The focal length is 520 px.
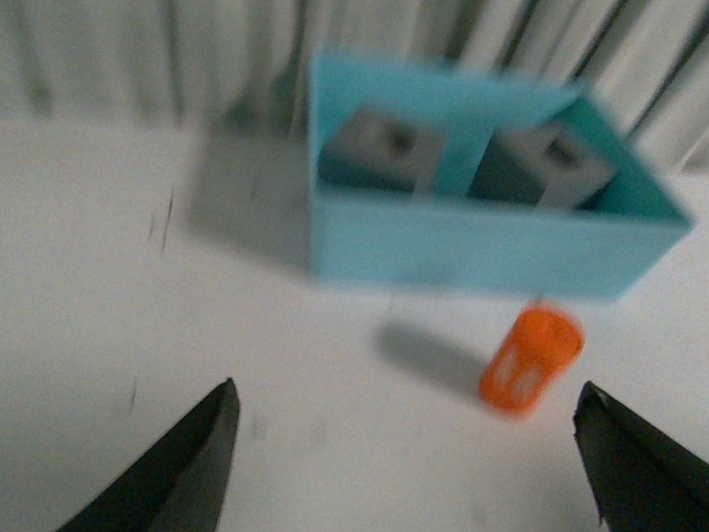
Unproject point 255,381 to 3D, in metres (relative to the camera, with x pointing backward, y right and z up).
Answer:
(-0.348, -0.067, -0.079)

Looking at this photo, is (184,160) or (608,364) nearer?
(608,364)

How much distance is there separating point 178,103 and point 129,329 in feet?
0.869

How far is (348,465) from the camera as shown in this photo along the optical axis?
1.057ft

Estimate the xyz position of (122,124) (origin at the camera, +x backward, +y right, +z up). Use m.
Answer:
(-0.488, -0.220, 0.134)

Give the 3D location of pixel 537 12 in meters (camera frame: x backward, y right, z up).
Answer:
(-0.529, 0.187, 0.258)

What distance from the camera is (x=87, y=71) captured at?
52.1cm

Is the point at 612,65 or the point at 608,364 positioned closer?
the point at 608,364

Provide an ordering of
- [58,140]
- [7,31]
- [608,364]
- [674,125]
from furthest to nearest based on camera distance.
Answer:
[674,125] → [7,31] → [58,140] → [608,364]

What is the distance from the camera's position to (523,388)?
0.344 metres

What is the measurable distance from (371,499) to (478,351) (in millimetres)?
145

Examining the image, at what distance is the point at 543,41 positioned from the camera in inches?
21.40

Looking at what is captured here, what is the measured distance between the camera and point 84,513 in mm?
65

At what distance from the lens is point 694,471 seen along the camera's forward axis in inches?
2.94

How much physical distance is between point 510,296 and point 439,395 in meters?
0.131

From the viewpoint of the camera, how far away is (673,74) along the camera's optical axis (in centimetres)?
60.4

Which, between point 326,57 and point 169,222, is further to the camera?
point 326,57

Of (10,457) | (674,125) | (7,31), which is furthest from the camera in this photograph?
(674,125)

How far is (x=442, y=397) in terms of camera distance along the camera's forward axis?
367 millimetres

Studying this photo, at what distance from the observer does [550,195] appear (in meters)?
0.458

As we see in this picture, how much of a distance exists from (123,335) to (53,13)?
357mm

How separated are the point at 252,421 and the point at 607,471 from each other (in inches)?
10.72

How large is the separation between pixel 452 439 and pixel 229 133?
0.350 meters
